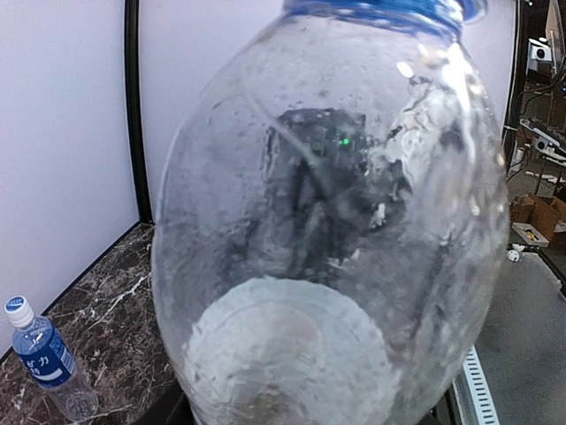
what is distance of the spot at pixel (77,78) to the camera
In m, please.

0.539 meters

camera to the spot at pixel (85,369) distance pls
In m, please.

0.382 meters

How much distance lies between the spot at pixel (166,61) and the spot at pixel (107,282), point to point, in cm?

57.5 centimeters

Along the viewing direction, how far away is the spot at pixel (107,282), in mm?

584 millimeters

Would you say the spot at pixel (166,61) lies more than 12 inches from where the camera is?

yes

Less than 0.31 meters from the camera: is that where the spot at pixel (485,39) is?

no

